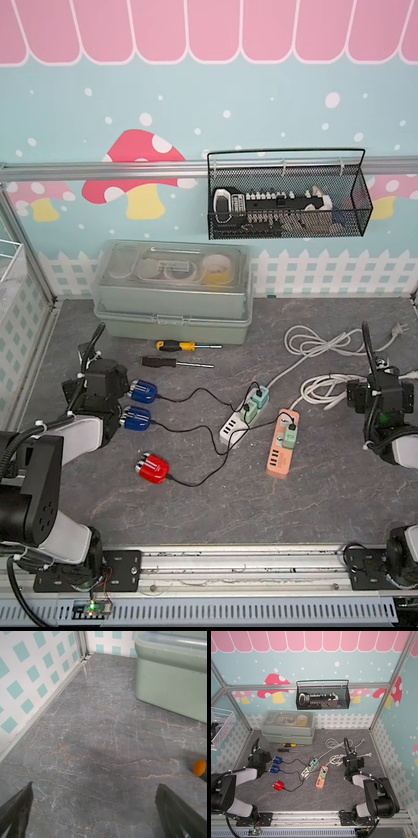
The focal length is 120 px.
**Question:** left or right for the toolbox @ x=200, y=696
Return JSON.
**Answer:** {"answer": "right"}

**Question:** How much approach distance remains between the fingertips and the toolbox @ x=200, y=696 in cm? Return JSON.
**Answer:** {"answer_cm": 10.6}

